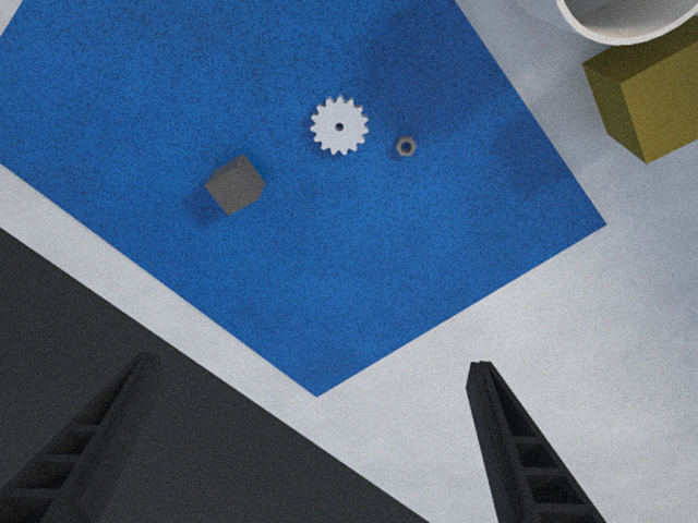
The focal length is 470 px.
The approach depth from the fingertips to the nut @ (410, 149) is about 9.7 inches.
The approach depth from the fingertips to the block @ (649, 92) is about 7.7 inches.
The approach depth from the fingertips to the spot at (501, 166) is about 9.9 inches.
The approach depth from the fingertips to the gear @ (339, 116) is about 9.6 inches.
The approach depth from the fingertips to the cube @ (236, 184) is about 8.9 inches.
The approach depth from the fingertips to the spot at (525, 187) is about 9.9 inches.
